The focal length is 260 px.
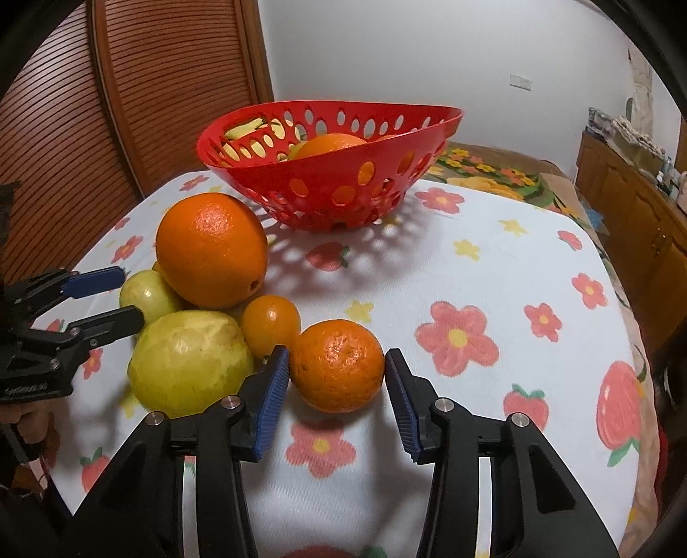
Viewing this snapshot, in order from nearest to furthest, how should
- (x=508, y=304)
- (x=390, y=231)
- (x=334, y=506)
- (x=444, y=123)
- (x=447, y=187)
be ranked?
(x=334, y=506), (x=444, y=123), (x=508, y=304), (x=390, y=231), (x=447, y=187)

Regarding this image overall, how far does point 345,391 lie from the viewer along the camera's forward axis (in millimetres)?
106

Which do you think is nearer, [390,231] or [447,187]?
[390,231]

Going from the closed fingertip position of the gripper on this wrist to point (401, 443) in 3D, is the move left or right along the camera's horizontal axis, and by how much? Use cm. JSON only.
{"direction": "right", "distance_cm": 3.2}

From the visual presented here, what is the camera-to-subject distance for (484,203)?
0.256 metres

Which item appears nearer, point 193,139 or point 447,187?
point 447,187

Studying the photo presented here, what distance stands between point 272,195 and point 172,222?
70mm

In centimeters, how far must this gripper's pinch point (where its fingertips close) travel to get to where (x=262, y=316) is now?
4.7

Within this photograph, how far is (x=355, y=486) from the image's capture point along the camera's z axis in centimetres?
10.1

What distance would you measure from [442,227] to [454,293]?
0.270 ft

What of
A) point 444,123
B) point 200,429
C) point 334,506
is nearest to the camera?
point 200,429

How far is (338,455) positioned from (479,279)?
15.9cm

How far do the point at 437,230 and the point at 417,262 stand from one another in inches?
2.00

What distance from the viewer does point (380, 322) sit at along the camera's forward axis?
168 millimetres

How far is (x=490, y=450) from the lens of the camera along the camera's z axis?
62 millimetres

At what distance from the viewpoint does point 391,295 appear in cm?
18.2

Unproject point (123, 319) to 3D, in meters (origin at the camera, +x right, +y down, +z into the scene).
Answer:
(-0.131, 0.021, 0.123)

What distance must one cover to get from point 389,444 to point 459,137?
216.1 cm

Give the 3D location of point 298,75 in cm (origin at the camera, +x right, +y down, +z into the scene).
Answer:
(-30.4, -169.1, 162.5)

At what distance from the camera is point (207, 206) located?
0.475 ft

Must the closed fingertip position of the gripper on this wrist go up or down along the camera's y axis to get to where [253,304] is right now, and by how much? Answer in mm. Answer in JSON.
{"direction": "up", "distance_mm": 25}

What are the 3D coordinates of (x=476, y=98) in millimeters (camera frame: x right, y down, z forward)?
(1016, -1349, 1356)

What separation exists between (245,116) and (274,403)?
1.022ft

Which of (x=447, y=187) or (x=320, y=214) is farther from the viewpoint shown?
(x=447, y=187)

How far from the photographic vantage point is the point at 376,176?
0.511 feet

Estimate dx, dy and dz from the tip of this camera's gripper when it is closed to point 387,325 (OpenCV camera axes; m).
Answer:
(0.031, -0.010, 0.037)

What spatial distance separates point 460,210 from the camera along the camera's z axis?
24.8cm
